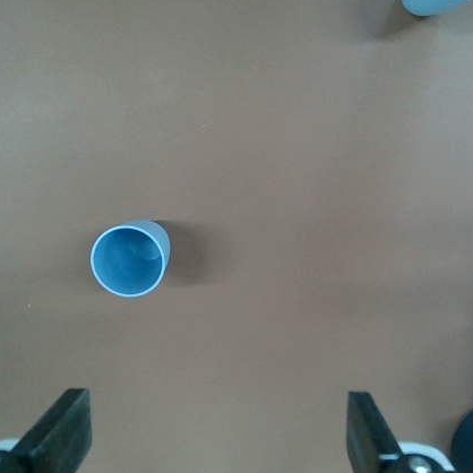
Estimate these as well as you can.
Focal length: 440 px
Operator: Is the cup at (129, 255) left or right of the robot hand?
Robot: left
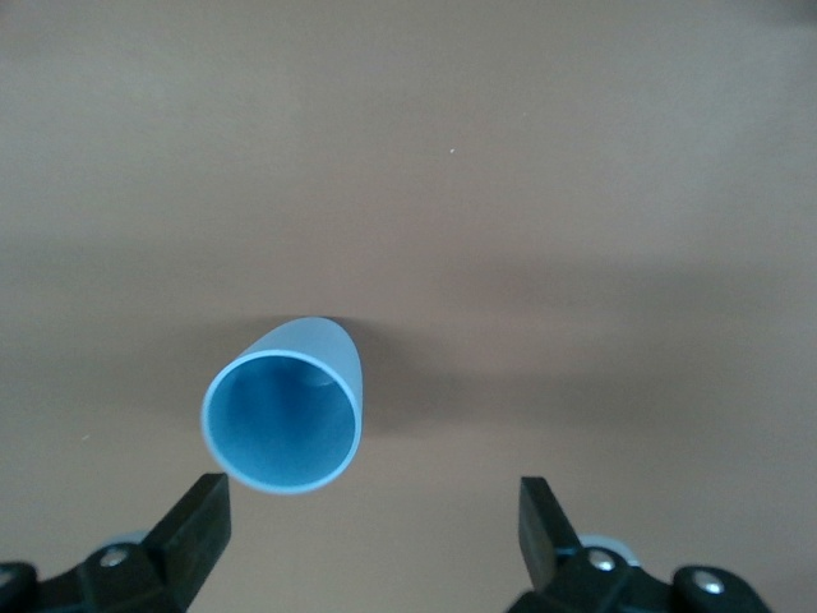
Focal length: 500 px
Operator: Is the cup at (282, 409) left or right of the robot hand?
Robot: left
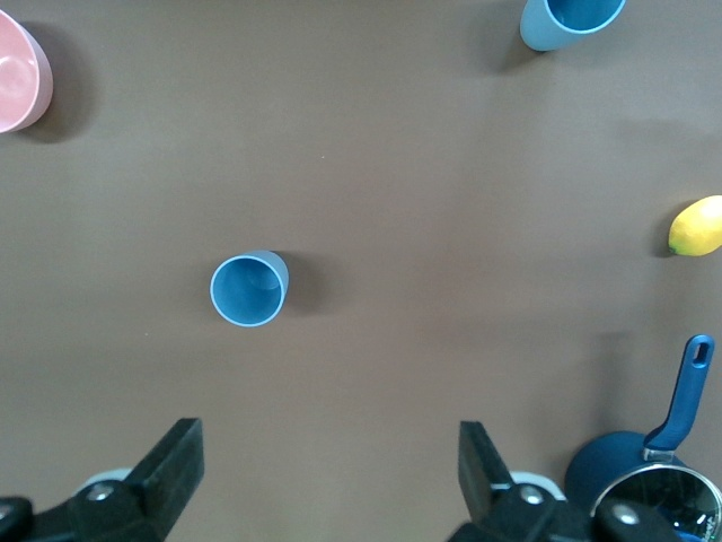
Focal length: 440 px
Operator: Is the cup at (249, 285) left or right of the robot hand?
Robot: left
